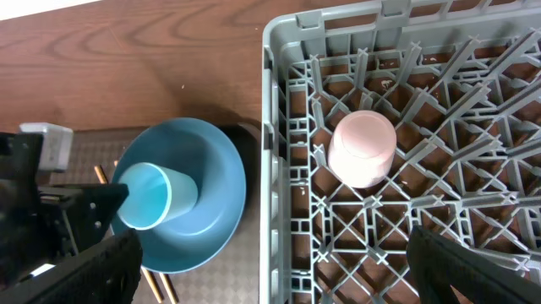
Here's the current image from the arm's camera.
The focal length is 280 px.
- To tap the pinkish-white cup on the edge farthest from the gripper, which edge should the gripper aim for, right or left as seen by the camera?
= right
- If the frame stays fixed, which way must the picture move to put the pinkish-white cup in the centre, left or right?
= left
